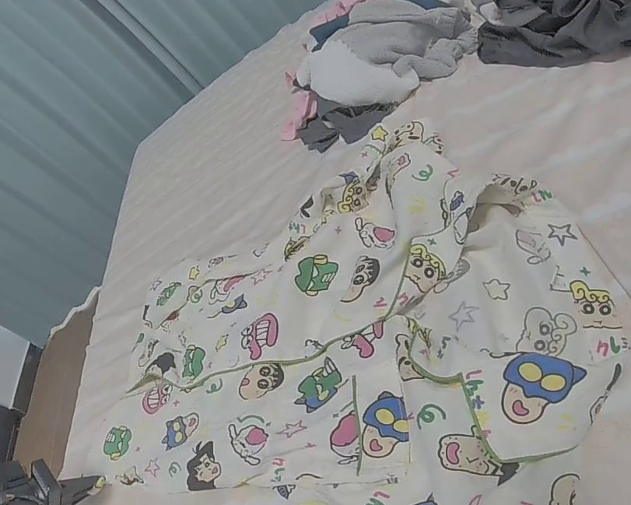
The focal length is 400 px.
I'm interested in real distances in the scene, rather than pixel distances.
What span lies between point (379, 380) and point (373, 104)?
1.418ft

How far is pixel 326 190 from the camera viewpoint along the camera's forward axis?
46.8 cm

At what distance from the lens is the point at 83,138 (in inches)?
59.86

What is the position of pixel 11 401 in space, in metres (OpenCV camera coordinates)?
(-1.613, 0.711, 1.640)

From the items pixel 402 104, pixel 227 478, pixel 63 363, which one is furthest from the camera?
pixel 63 363

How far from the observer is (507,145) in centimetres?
44.9

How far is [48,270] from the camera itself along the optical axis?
5.890 ft

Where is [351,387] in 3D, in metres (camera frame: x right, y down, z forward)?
(0.032, 0.109, 0.324)

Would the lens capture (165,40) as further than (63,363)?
No

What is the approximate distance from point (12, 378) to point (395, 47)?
2.30m

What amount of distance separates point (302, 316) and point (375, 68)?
376 millimetres

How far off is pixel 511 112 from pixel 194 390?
49.1cm

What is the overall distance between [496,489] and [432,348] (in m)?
0.12

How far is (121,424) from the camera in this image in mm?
436

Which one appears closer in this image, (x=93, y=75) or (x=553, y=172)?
(x=553, y=172)

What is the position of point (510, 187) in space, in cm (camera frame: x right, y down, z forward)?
(17.1, -6.3, 36.3)

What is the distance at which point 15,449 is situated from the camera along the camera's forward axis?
4.920 feet

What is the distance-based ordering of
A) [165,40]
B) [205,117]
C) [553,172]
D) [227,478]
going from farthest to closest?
[165,40]
[205,117]
[553,172]
[227,478]

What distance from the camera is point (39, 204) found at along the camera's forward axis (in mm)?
1600

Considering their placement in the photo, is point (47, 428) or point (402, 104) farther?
point (47, 428)

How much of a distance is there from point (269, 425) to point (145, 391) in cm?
21.5

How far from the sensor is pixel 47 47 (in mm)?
1279

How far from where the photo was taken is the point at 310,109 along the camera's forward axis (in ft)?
2.28
